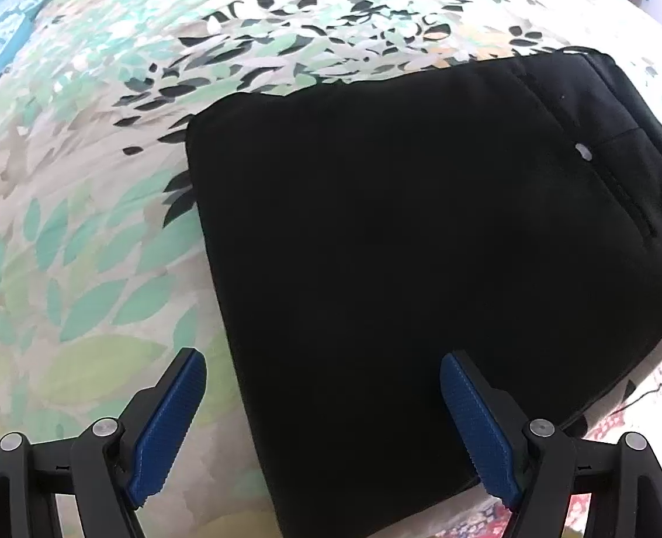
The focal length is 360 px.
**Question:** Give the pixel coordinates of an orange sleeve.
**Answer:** No orange sleeve in view, so I can't say.

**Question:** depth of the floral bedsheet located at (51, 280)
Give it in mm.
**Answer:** The floral bedsheet located at (51, 280) has a depth from the camera of 196 millimetres.

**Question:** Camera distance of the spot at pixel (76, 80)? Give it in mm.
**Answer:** The camera is separated from the spot at pixel (76, 80) by 331 millimetres.

